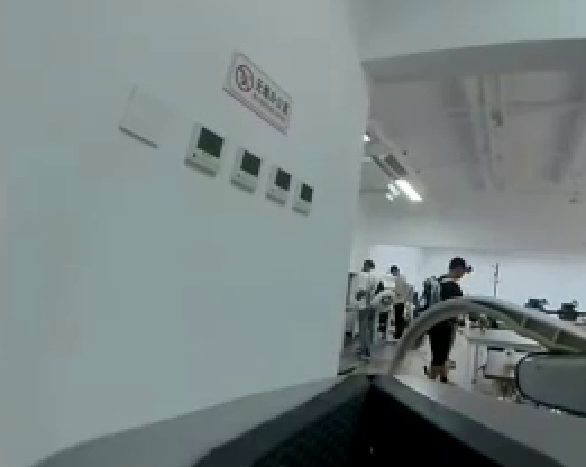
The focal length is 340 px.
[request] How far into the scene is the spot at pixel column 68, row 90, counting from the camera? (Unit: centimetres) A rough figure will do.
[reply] 48 cm
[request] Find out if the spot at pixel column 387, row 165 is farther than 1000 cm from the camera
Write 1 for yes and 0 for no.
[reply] 0
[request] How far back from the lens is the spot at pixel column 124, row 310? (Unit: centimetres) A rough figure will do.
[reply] 59 cm
